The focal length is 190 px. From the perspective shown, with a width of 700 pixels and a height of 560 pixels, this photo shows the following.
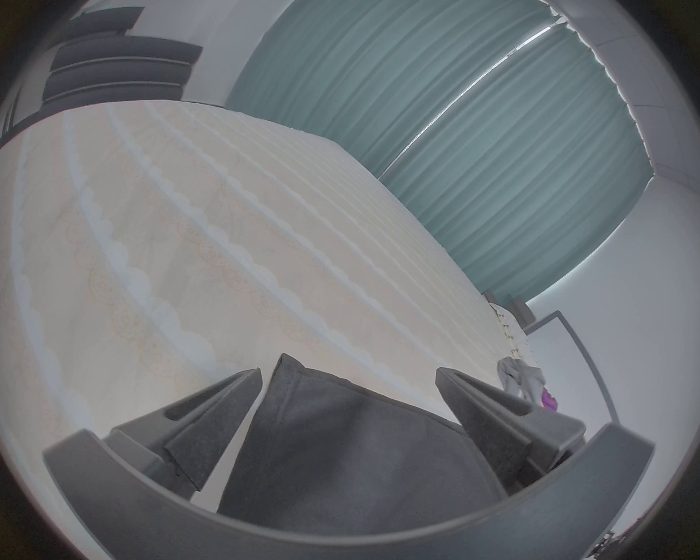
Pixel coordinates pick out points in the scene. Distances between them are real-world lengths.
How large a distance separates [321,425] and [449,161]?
59.26 inches

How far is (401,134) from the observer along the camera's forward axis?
1.080 m

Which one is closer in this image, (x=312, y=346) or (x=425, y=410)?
(x=312, y=346)

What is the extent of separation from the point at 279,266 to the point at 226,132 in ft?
1.016

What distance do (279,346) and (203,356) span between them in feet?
0.169

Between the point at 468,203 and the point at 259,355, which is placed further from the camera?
the point at 468,203

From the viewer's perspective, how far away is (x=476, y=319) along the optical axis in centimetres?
59.8

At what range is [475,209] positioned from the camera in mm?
1188

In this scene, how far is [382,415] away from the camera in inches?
5.19

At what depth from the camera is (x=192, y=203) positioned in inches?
5.42

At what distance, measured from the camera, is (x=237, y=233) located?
157 mm

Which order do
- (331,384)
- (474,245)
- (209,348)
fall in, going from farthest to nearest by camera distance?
(474,245) > (331,384) > (209,348)

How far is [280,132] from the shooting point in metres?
0.452

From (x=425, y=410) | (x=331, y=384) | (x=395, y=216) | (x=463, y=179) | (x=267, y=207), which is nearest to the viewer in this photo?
(x=331, y=384)

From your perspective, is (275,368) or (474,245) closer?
(275,368)

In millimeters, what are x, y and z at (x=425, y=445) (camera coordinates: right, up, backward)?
(71, -154, -135)

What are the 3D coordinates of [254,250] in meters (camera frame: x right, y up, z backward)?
(-0.086, 0.027, -0.160)

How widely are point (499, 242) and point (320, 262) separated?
63.18 inches

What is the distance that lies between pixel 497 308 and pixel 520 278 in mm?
517

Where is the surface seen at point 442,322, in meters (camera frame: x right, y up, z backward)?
(0.184, -0.084, -0.351)

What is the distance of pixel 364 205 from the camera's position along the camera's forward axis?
474mm

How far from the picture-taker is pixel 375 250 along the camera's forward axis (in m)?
0.331

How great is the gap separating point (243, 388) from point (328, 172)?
1.683ft
